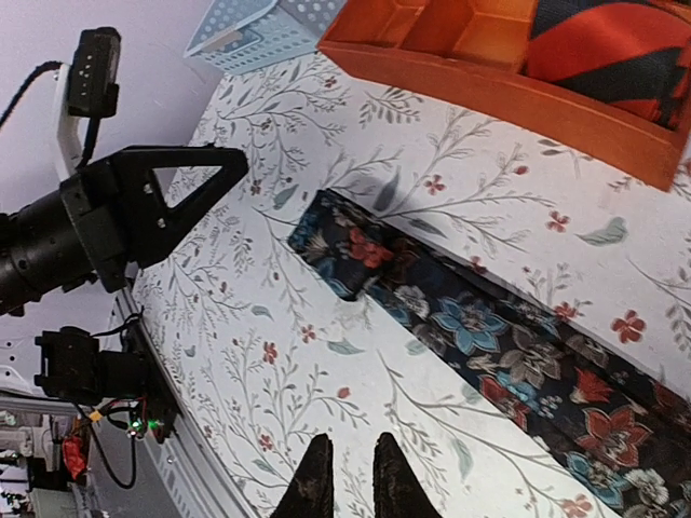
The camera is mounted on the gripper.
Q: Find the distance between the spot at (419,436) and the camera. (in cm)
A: 19.9 cm.
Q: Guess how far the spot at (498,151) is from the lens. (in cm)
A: 20.7 cm.
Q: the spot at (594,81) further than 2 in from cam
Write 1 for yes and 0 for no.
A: 1
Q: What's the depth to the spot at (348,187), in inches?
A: 10.9 in.
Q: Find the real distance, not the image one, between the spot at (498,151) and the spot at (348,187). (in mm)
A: 117 mm.
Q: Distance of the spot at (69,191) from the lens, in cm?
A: 13.8 cm.
